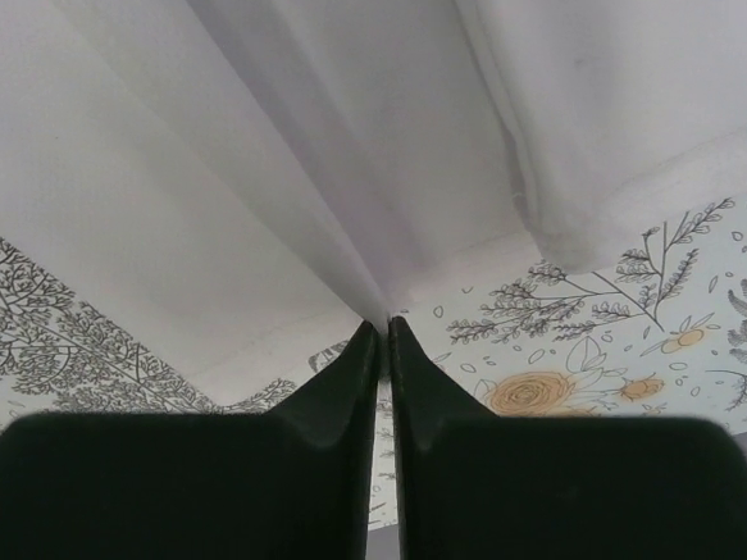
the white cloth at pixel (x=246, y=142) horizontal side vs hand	Left
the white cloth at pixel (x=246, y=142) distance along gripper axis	0.8in
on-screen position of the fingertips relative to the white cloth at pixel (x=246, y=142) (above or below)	Below
